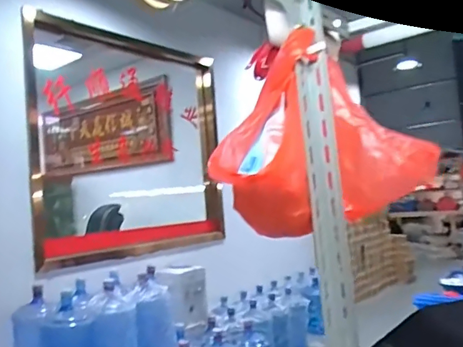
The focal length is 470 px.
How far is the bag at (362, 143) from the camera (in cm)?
64.2
